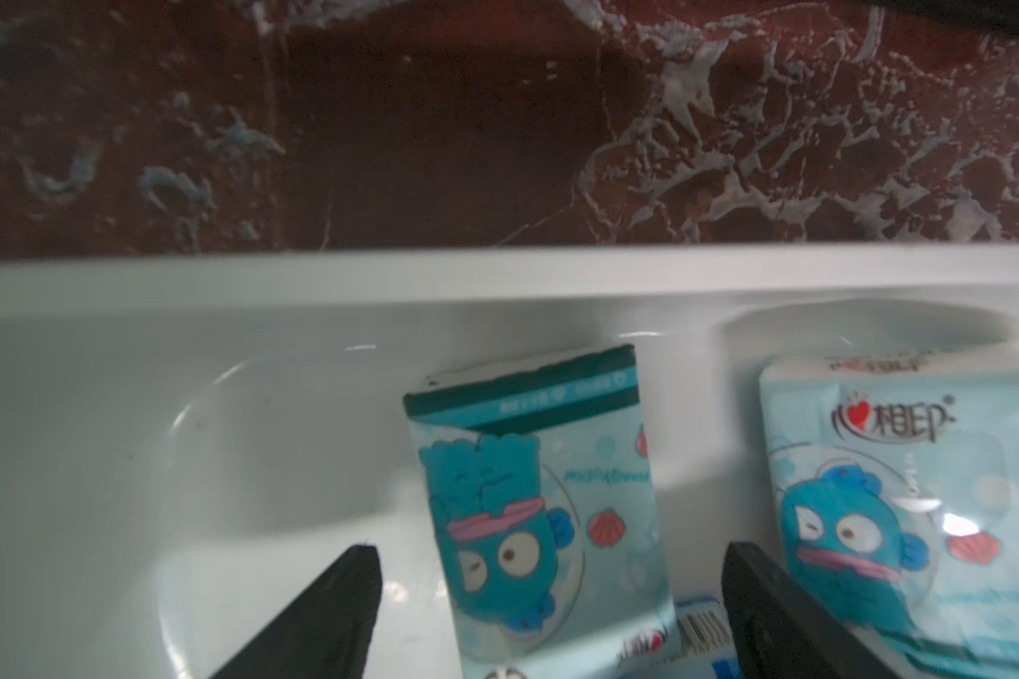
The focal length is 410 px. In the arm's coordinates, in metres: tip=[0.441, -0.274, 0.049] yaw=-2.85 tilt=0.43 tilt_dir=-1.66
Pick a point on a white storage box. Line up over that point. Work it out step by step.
White storage box: pixel (188, 441)
Where the gripper would land: (551, 560)
Error right in the image ≈ -0.089 m
Error up in the image ≈ 0.023 m
Image right, in the arm's axes = (cos(yaw), sin(yaw)) = (cos(-2.85), sin(-2.85)) = (-0.958, -0.287)
Image up, in the arm's axes = (-sin(yaw), cos(yaw)) = (0.287, -0.958)
Move = error right × image right + error up × image up = -0.089 × (-0.958, -0.287) + 0.023 × (0.287, -0.958) = (0.092, 0.004) m
New position = tip + move = (0.441, -0.274) + (0.092, 0.004) = (0.533, -0.270) m
Distance to move = √(0.092² + 0.004²) = 0.092 m
Already lined up (within 0.02 m)? 0.092 ≥ 0.02, so no
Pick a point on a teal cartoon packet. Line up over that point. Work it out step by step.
Teal cartoon packet: pixel (529, 441)
Where the gripper would land: (551, 560)
Error right in the image ≈ -0.005 m
Error up in the image ≈ 0.028 m
Image right, in the arm's axes = (cos(yaw), sin(yaw)) = (cos(-2.85), sin(-2.85)) = (-0.958, -0.287)
Image up, in the arm's axes = (-sin(yaw), cos(yaw)) = (0.287, -0.958)
Move = error right × image right + error up × image up = -0.005 × (-0.958, -0.287) + 0.028 × (0.287, -0.958) = (0.013, -0.025) m
New position = tip + move = (0.441, -0.274) + (0.013, -0.025) = (0.454, -0.299) m
Distance to move = √(0.013² + (-0.025)²) = 0.028 m
Already lined up (within 0.02 m)? 0.028 ≥ 0.02, so no
